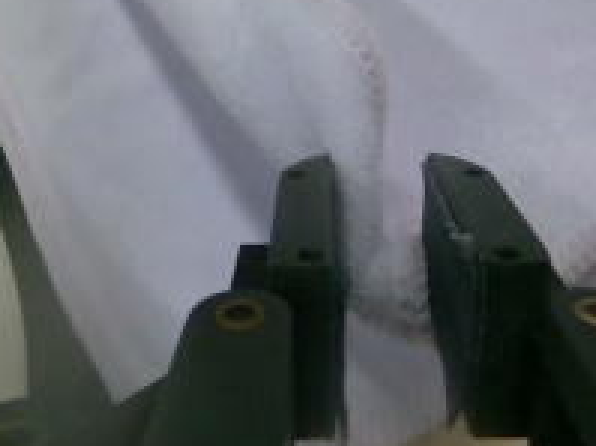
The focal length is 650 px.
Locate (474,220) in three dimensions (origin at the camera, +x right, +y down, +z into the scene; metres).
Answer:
(0.023, 0.000, 0.084)

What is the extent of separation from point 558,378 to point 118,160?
159 millimetres

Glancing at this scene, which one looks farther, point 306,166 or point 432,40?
point 432,40

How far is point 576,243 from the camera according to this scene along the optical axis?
0.137 m

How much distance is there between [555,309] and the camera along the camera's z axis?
0.234ft

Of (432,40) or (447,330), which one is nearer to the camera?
(447,330)

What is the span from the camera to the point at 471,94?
18.1cm

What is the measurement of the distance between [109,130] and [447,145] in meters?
0.105

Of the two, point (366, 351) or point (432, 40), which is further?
point (432, 40)

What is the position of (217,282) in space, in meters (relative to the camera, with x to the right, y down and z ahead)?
(-0.021, 0.015, 0.173)

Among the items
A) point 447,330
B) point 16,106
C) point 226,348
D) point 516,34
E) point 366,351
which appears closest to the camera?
point 226,348

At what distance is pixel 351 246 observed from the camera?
11.4cm

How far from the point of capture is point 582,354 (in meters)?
0.064

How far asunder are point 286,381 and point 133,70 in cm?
17.1

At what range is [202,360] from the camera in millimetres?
65

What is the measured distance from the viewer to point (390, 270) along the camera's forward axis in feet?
0.369

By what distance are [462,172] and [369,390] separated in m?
0.070

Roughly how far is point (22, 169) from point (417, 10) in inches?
5.30

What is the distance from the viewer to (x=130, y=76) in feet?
0.692

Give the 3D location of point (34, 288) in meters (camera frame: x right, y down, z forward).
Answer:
(-0.101, 0.025, 0.256)

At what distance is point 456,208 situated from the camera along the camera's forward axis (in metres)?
0.089

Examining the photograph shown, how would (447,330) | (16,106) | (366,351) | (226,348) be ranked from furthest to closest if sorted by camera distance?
(16,106) → (366,351) → (447,330) → (226,348)

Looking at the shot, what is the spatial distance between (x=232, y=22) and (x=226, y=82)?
0.015m
